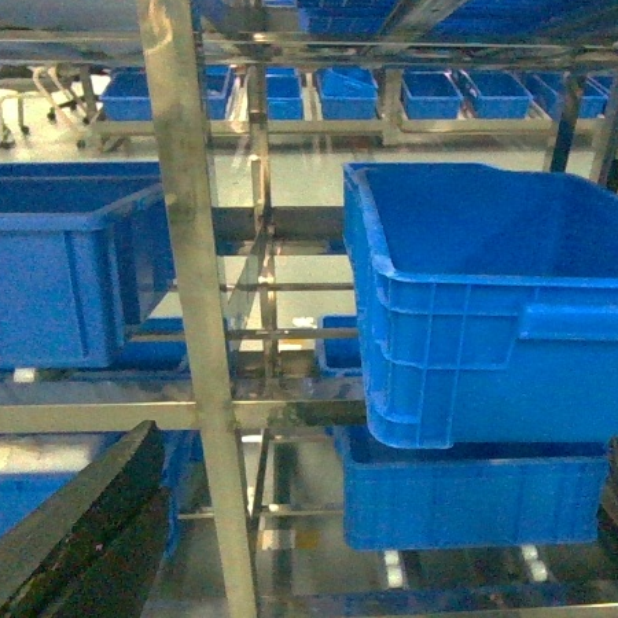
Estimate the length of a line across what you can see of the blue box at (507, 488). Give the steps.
Real span ≈ 40.2 cm
Endpoints: (345, 488), (602, 488)
Span in the image = 602 - 345 = 257 px
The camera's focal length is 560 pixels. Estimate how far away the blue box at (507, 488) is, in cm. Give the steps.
Distance = focal length * real span / span in the image = 560 * 40.2 / 257 = 87.6 cm
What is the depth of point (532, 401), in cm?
46.9
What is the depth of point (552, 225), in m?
0.824
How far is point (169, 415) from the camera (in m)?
0.577
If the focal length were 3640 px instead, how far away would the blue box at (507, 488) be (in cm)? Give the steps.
Distance = focal length * real span / span in the image = 3640 * 40.2 / 257 = 569.4 cm
